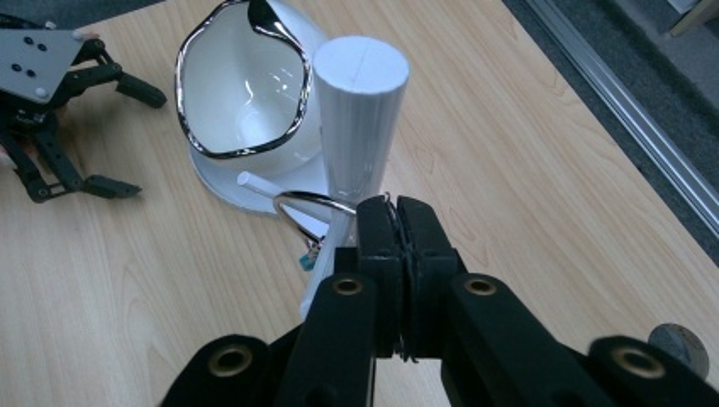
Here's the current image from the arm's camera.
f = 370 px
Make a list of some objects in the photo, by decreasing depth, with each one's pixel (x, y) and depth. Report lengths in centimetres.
1. white saucer: [311, 177], 33.5 cm
2. white cup: [246, 100], 33.5 cm

